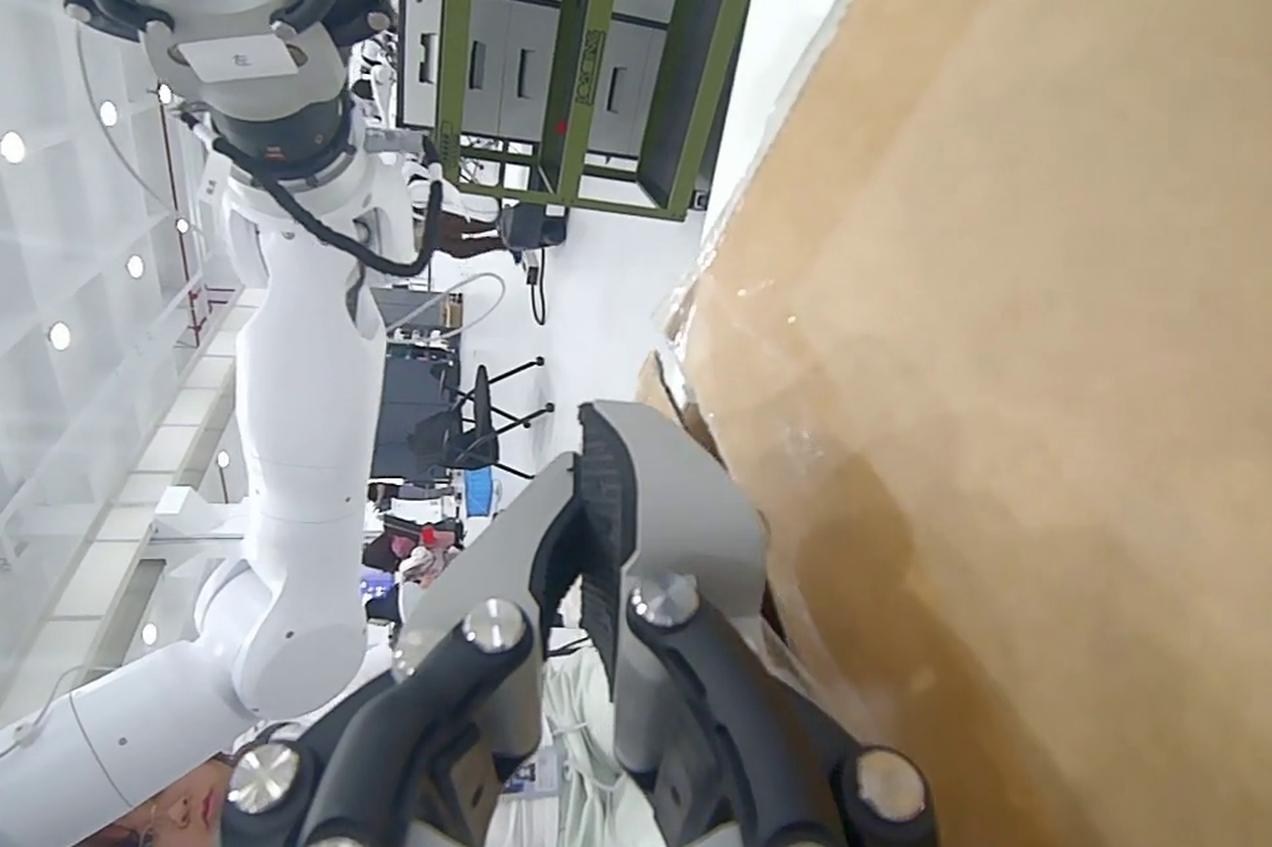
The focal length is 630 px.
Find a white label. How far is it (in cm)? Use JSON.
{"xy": [251, 56], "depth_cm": 22.9}
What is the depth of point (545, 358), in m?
3.55
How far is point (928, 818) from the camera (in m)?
0.06
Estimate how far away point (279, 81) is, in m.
0.24
